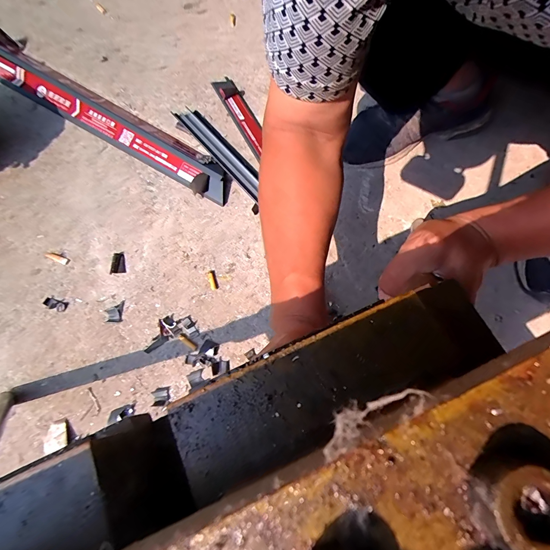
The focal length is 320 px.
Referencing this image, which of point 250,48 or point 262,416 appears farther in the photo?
point 250,48

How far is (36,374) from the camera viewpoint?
0.490 metres

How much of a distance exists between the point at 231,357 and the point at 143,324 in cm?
15.3

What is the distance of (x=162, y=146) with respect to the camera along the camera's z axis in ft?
1.997

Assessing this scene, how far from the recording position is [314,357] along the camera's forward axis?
0.129 m

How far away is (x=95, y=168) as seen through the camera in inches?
23.89

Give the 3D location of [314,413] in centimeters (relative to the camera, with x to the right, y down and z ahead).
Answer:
(1.5, 5.2, 12.1)

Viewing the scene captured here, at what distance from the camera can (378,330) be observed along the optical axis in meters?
0.130

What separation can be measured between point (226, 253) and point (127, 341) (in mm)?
211

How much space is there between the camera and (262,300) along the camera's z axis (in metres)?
0.527

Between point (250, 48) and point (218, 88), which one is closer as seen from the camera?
point (218, 88)

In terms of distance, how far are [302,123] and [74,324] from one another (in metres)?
0.462

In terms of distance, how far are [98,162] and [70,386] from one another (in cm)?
40.8

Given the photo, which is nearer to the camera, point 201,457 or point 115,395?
point 201,457

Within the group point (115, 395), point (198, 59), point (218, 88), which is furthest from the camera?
point (198, 59)

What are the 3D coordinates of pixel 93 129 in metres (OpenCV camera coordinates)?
(-0.361, -0.290, 0.642)

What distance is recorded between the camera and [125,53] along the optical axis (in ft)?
2.440

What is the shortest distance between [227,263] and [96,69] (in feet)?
1.857

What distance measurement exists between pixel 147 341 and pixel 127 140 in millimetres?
394

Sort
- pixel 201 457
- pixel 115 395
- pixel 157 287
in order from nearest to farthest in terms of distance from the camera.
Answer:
pixel 201 457 → pixel 115 395 → pixel 157 287

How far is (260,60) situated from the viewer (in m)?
0.698

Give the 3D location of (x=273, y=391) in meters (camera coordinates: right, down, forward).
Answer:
(-0.001, 0.045, 0.125)

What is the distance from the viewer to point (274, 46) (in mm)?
270
